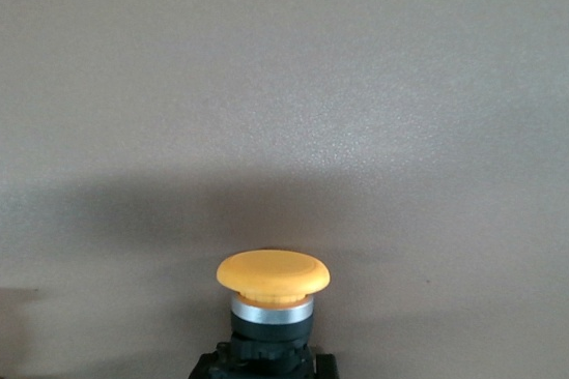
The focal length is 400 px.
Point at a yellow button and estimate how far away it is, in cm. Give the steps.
Pixel: (274, 279)
Edges: (217, 278), (329, 278)
Apparent size = 329 - 217 = 112 px
Real size ≈ 4.0 cm
Distance from the camera = focal length · real size / apparent size = 400 · 4.0 / 112 = 14.3 cm
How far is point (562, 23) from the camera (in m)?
0.15
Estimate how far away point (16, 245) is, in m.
0.16
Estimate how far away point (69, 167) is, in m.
0.15
